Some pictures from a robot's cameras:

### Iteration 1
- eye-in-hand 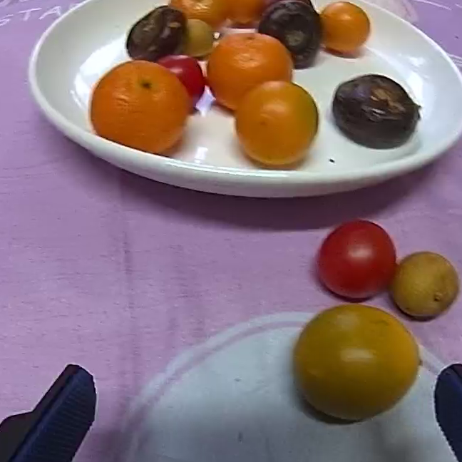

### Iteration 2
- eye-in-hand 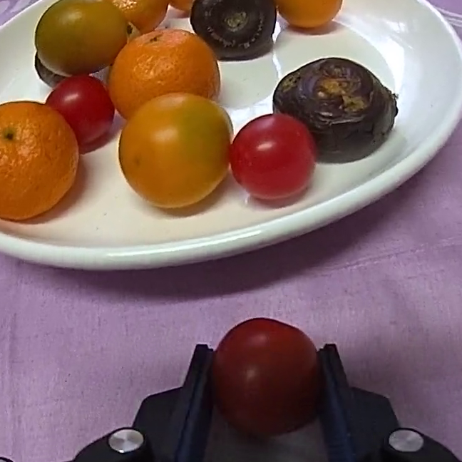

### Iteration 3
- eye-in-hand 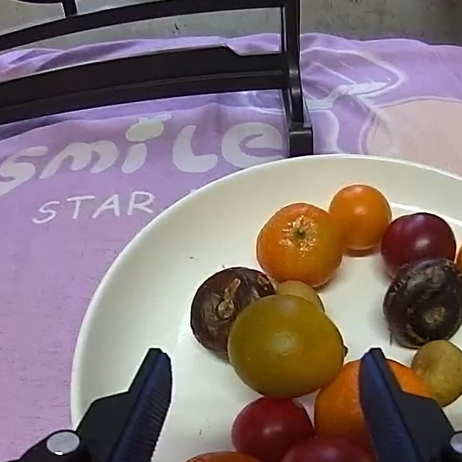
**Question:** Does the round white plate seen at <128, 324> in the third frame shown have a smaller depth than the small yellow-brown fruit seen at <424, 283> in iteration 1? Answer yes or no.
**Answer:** No

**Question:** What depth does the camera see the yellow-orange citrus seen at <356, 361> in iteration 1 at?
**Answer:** 123 millimetres

